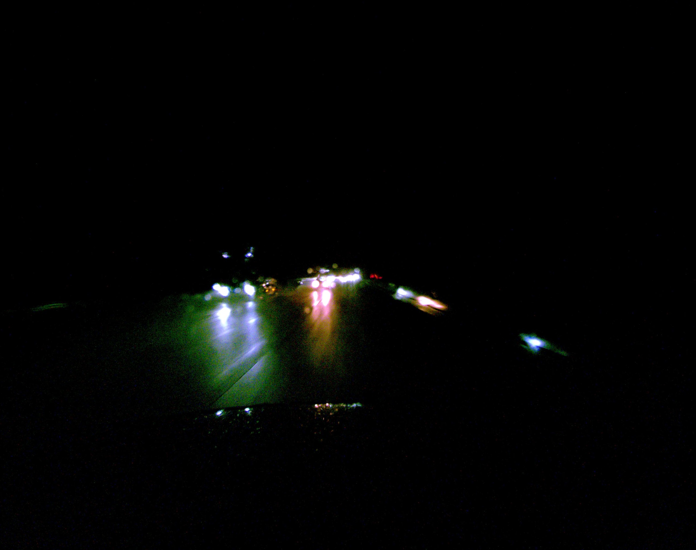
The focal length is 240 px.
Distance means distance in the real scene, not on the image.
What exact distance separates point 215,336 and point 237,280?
35.3 feet

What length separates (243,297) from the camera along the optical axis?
677 inches

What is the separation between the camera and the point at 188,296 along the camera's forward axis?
22.8 metres

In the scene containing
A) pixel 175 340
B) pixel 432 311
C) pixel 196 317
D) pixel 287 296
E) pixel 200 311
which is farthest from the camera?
pixel 287 296

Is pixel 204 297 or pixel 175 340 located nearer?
pixel 175 340

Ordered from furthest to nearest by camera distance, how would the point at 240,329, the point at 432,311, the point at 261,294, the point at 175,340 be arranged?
the point at 261,294
the point at 432,311
the point at 240,329
the point at 175,340

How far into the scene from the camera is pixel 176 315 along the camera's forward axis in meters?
11.6

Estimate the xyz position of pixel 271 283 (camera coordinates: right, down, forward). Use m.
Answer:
(-6.48, 0.45, 20.37)

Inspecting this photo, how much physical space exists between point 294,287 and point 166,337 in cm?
2115

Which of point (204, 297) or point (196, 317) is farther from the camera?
point (204, 297)

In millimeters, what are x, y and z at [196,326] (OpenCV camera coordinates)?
(-5583, 1766, 8918)

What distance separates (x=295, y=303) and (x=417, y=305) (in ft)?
26.9

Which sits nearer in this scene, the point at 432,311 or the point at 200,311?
the point at 432,311

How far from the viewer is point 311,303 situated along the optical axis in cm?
1547

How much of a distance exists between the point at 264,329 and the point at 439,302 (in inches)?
236

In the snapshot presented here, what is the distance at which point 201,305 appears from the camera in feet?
52.1

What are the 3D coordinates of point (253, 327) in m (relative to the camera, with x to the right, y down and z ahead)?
(-3.28, 1.70, 8.35)

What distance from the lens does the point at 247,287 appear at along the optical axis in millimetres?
17191

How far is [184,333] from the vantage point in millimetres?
7716

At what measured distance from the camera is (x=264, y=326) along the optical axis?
8547mm

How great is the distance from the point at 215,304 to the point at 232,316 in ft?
21.3

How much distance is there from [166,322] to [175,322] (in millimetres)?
473

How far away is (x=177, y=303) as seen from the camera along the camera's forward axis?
18.1 metres
